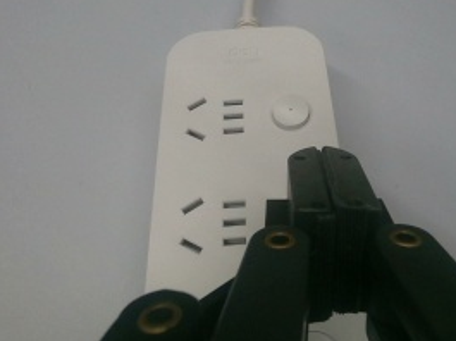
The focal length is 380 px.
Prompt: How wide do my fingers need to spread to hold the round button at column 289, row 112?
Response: I'd estimate 1.5 cm.

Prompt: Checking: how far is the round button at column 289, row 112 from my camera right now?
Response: Its depth is about 14.3 cm.

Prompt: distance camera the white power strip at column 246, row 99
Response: The depth is 14.8 cm.

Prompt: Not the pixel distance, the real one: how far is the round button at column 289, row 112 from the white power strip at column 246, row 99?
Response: Close to 1.8 cm.

